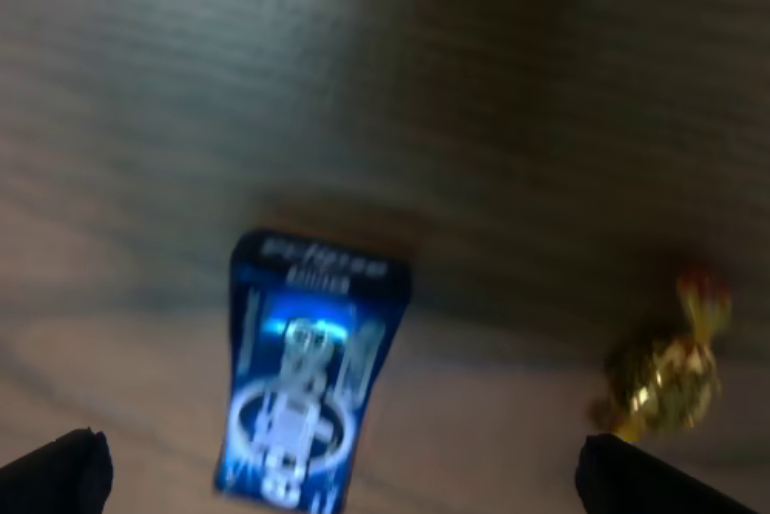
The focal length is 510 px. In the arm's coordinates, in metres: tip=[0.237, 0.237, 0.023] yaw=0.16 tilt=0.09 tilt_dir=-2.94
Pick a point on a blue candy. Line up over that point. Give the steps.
Blue candy: at (306, 375)
Going straight down, the gripper lands at: (358, 382)
Offset right in the picture ≈ -0.012 m
Offset up in the picture ≈ 0.001 m
Picture right, in the arm's axes = (cos(yaw), sin(yaw)) = (cos(0.16), sin(0.16)) = (0.987, 0.159)
Picture up, in the arm's axes = (-sin(yaw), cos(yaw)) = (-0.159, 0.987)
Move = offset right × picture right + offset up × picture up = -0.012 × (0.987, 0.159) + 0.001 × (-0.159, 0.987) = (-0.012, -0.001) m
New position = tip + move = (0.237, 0.237) + (-0.012, -0.001) = (0.225, 0.236) m
Distance to move = √((-0.012)² + (-0.001)²) = 0.012 m
Lined up already (within 0.02 m)? 0.012 < 0.02, so yes
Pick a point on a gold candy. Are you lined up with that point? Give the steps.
Gold candy: at (668, 368)
Going straight down, the gripper lands at: (358, 382)
Offset right in the picture ≈ 0.071 m
Offset up in the picture ≈ 0.002 m
Picture right, in the arm's axes = (cos(yaw), sin(yaw)) = (cos(0.16), sin(0.16)) = (0.987, 0.159)
Picture up, in the arm's axes = (-sin(yaw), cos(yaw)) = (-0.159, 0.987)
Move = offset right × picture right + offset up × picture up = 0.071 × (0.987, 0.159) + 0.002 × (-0.159, 0.987) = (0.070, 0.013) m
New position = tip + move = (0.237, 0.237) + (0.070, 0.013) = (0.307, 0.250) m
Distance to move = √(0.070² + 0.013²) = 0.071 m
Lined up (within 0.02 m)? 0.071 ≥ 0.02, so no
